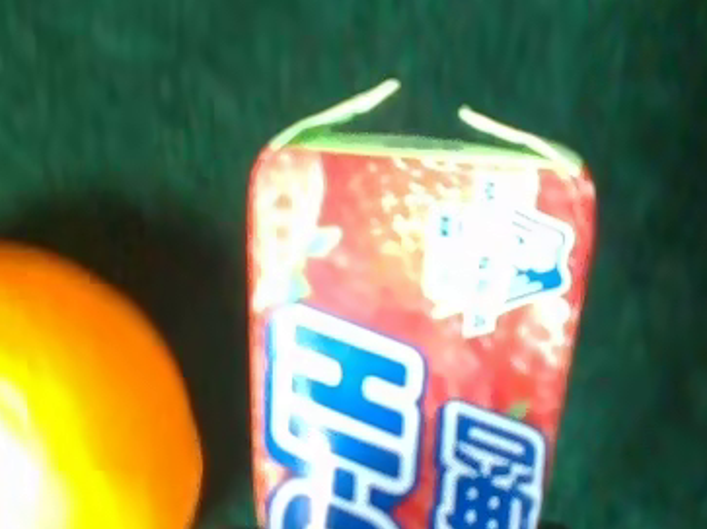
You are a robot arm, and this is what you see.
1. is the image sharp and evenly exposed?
No, it's soft and blurry with blown-out highlights.
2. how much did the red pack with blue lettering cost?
Can't tell, there's no readable price in the photo.
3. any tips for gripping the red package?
Grip it gently by its two long sides so the packaging doesn't get crushed.
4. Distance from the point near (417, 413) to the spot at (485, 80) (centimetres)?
approx. 14.0 centimeters
